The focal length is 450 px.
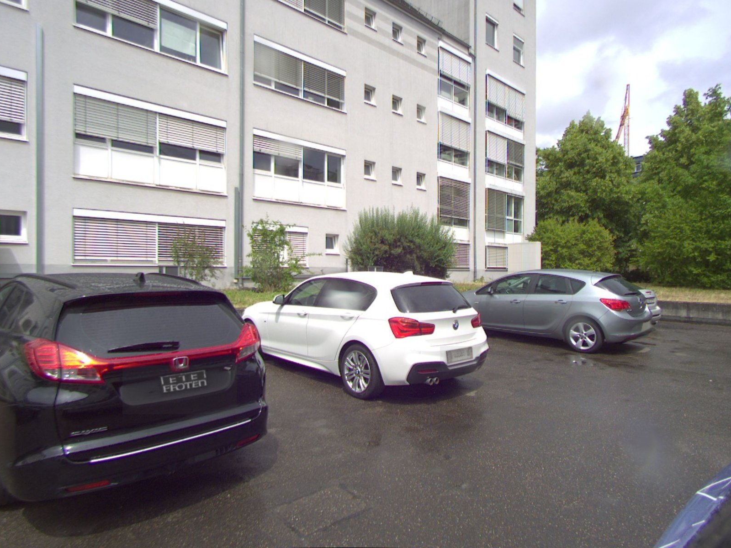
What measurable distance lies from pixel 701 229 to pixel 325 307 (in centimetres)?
1918

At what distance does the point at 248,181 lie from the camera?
48.8ft

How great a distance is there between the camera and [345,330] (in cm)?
551

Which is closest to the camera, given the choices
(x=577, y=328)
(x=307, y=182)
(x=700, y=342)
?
(x=577, y=328)

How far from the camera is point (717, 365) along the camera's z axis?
7345 millimetres

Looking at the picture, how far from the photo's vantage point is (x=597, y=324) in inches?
326

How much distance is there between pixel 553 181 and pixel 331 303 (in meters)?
33.8

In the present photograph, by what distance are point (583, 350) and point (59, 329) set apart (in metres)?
8.31

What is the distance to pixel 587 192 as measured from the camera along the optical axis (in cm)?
3467

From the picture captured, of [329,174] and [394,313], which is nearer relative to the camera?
[394,313]

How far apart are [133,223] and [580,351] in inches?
451

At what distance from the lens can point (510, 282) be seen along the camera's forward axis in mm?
9749

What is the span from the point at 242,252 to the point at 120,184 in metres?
4.08

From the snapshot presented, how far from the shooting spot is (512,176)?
27.5 meters

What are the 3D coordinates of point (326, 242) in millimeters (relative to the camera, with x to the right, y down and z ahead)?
(-1572, -1215, 18319)

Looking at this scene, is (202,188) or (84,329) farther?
(202,188)

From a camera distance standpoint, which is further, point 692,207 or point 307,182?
point 692,207

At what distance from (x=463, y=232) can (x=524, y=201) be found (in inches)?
272

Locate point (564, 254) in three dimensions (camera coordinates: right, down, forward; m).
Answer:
(9.54, -0.89, 22.13)

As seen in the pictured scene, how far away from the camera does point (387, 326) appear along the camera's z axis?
5080 mm

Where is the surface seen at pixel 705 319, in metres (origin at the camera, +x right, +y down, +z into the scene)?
(8.42, 1.10, 11.64)

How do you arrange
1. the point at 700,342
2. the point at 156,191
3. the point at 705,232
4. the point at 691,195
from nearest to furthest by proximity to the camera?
the point at 700,342 → the point at 156,191 → the point at 705,232 → the point at 691,195

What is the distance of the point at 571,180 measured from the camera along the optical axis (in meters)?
35.6
